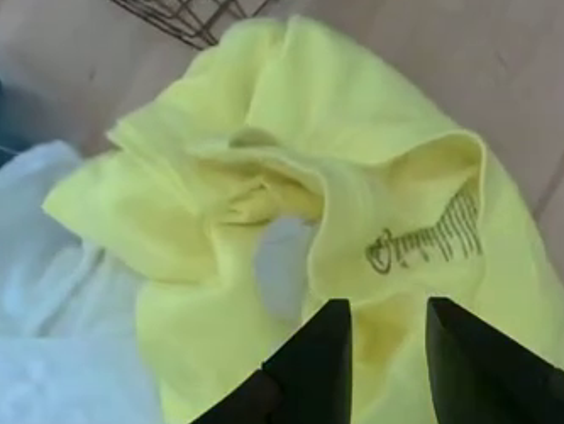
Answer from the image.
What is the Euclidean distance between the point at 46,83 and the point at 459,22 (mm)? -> Just about 312 mm.
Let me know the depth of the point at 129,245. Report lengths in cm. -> About 25.8 cm.
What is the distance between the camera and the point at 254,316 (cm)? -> It's 21.7 cm away.
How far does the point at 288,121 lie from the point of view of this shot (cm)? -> 26.3 cm.
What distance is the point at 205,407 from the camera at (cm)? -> Maybe 22.4 cm.
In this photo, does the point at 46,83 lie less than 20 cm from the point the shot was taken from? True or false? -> False
